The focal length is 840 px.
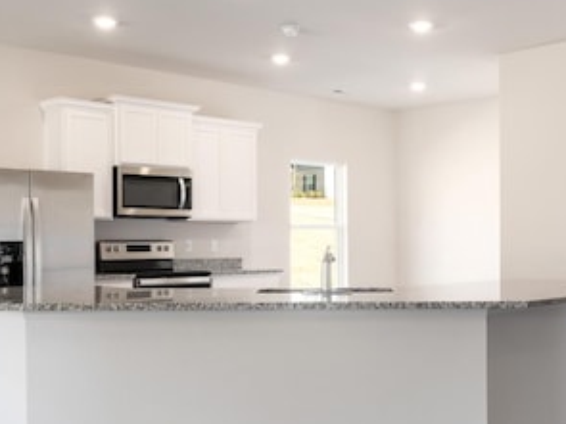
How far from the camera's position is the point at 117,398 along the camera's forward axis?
3660 mm

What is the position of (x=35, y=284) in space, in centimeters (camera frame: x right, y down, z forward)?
(-158, 47, 544)

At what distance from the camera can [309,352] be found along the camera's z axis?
3.65 m

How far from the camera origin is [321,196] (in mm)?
8669

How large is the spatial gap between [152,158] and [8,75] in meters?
1.18

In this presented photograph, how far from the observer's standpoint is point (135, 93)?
698 centimetres

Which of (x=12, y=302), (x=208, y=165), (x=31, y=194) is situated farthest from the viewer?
(x=208, y=165)

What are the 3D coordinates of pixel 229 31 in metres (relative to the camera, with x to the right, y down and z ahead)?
(-0.36, -1.22, 5.76)

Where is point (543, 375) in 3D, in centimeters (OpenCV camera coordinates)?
(126, 79, 396)

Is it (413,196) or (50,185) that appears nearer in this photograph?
(50,185)

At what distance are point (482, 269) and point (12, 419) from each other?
5.73m

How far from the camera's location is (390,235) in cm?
918

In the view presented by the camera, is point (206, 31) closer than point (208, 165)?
Yes

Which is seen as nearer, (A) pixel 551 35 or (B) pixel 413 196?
(A) pixel 551 35

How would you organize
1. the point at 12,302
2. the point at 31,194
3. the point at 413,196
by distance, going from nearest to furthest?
1. the point at 12,302
2. the point at 31,194
3. the point at 413,196

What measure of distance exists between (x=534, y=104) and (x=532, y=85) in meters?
0.15

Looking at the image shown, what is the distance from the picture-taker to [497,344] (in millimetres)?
3669

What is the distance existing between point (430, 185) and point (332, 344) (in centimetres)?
548

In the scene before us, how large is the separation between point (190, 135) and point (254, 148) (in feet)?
2.49

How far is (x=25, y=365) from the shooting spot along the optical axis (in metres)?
3.68

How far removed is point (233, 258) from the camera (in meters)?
7.62

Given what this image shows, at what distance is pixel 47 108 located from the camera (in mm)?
6304

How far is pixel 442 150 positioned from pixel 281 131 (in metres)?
1.82
